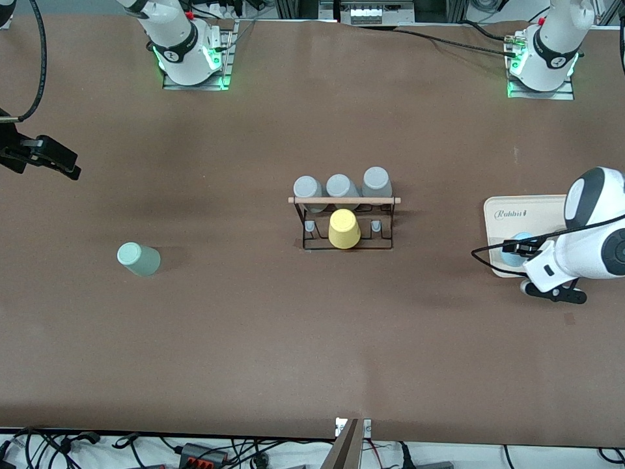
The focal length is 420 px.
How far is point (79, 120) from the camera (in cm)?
123.7
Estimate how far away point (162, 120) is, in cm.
123.5
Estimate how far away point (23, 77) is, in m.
1.288
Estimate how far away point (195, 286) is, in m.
1.076
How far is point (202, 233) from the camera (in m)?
1.122
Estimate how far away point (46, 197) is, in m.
1.158
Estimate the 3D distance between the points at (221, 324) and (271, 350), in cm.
14.1
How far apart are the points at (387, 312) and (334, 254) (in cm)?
20.1
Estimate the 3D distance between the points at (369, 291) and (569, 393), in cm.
52.5
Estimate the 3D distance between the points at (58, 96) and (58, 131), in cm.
12.7
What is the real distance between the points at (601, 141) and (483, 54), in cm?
43.4
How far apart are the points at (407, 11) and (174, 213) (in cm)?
173.8
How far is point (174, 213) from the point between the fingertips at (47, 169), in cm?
45.9
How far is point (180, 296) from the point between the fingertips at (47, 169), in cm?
46.5
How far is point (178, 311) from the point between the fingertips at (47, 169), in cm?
47.6
